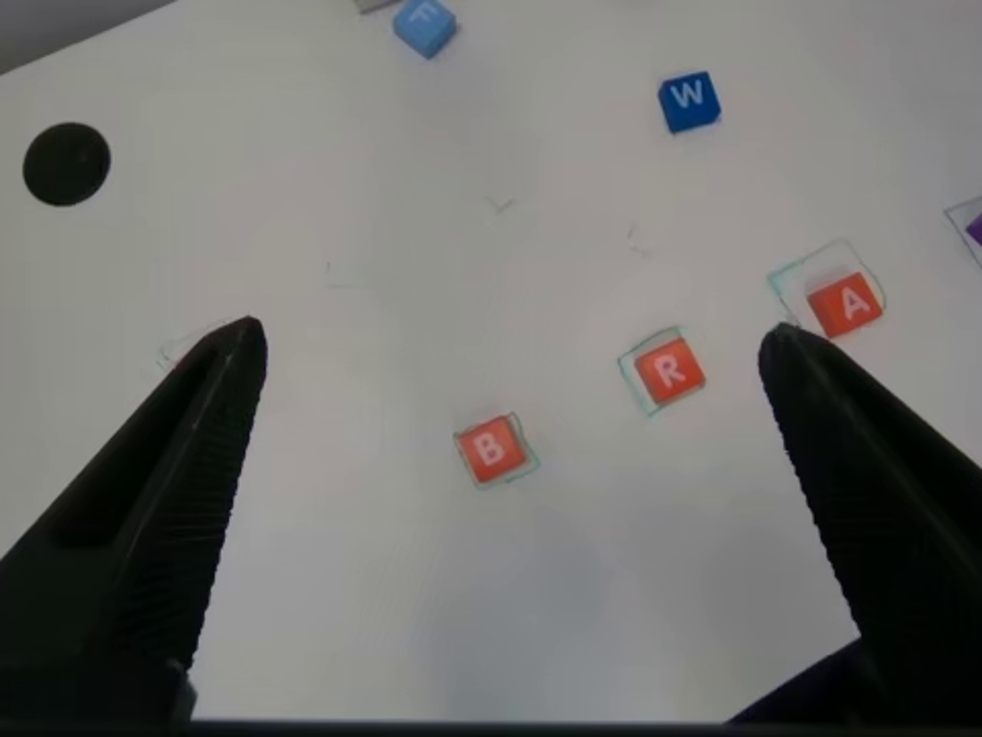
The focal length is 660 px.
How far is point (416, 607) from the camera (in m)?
0.382
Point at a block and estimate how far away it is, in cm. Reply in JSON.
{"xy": [688, 99], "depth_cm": 41.2}
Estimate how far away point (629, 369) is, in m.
0.401
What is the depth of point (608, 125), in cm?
42.7
